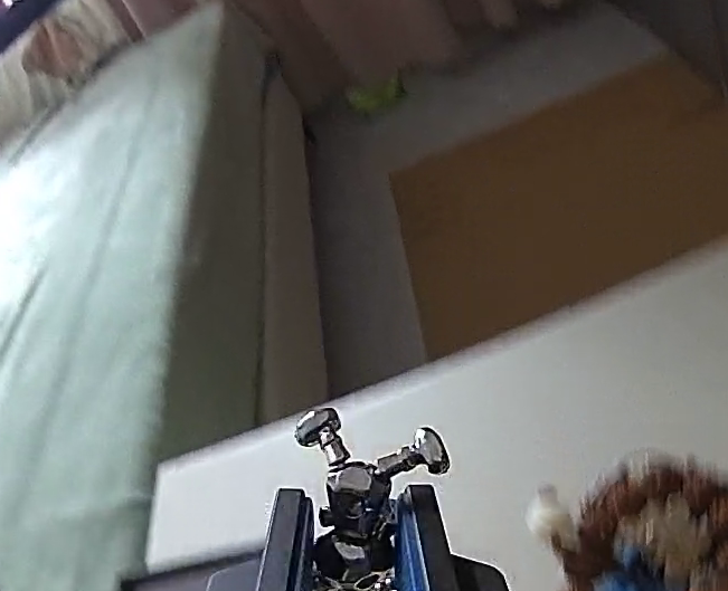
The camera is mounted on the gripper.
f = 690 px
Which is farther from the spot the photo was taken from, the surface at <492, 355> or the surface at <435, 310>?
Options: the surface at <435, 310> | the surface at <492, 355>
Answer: the surface at <435, 310>
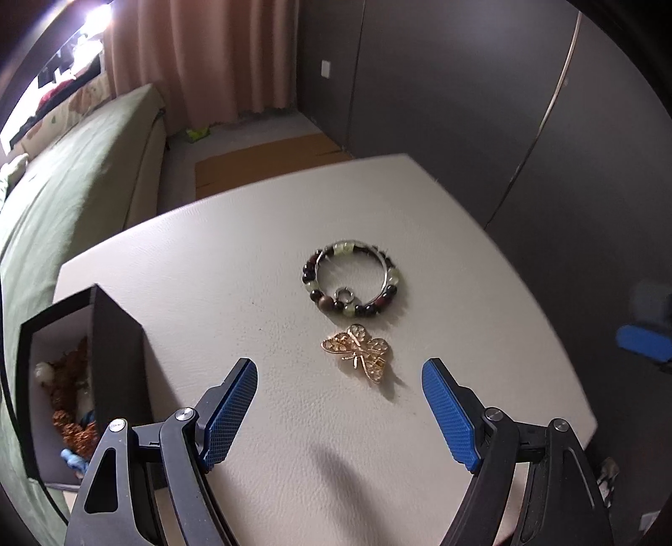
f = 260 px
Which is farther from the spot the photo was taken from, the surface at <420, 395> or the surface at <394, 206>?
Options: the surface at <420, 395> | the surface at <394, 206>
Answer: the surface at <394, 206>
